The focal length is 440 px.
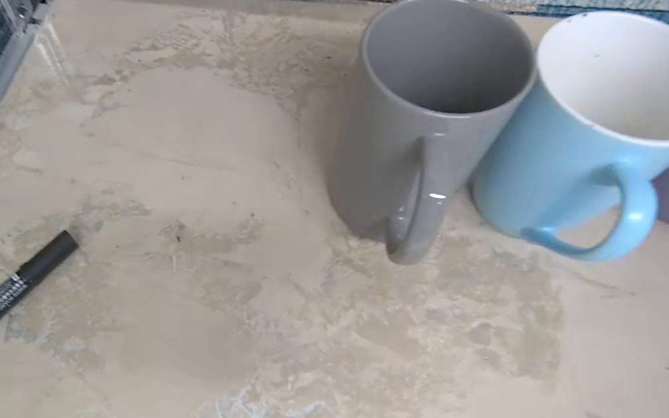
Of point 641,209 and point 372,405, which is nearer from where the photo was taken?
point 641,209

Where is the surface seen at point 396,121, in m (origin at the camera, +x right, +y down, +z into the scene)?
(0.026, -0.038, 0.230)

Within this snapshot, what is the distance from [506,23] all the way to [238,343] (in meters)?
0.213

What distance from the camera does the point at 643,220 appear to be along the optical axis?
23.4cm

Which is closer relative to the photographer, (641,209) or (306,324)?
(641,209)

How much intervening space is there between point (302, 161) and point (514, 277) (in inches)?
6.17

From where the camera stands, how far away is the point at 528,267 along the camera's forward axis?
12.74 inches

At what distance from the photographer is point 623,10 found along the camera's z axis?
1.609ft

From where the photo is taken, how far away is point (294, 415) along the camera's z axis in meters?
0.249

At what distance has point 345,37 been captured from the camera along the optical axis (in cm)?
41.5

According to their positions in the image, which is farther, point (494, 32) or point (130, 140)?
point (130, 140)

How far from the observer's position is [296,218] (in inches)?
12.42

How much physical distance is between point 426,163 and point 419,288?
4.08 inches

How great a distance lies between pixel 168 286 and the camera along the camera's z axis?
0.273m

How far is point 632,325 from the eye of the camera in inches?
12.33

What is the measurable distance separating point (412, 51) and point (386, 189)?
76 millimetres

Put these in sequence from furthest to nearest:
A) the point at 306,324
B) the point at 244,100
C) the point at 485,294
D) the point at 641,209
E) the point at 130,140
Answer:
1. the point at 244,100
2. the point at 130,140
3. the point at 485,294
4. the point at 306,324
5. the point at 641,209

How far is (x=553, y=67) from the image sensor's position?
29.8 centimetres

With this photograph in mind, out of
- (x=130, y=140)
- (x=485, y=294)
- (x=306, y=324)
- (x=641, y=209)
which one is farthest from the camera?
(x=130, y=140)

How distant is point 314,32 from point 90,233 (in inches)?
10.05

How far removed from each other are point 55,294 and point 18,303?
23 mm

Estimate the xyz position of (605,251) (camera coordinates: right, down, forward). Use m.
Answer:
(0.121, 0.021, 0.247)

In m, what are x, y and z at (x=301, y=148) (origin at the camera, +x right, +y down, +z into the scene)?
(-0.028, -0.042, 0.347)
